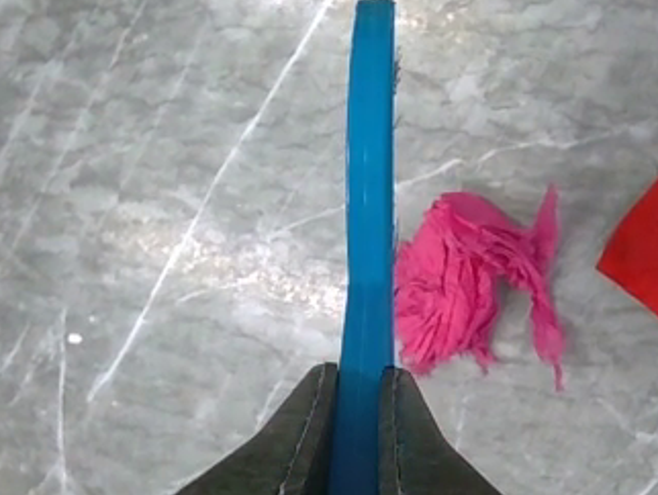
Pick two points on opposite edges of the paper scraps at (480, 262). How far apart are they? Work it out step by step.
Real size ≈ 7.3 cm
Edges: (480, 197), (480, 367)
Size in pixels = 367 - 197 = 170 px
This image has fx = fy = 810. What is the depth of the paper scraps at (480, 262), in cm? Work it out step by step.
Distance = focal length * real size / size in pixels = 810 * 7.3 / 170 = 34.8 cm
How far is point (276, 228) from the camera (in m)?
0.36
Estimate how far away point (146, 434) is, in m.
0.40
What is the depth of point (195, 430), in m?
0.39
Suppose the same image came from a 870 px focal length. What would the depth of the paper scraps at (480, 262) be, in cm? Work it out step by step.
Distance = focal length * real size / size in pixels = 870 * 7.3 / 170 = 37.4 cm
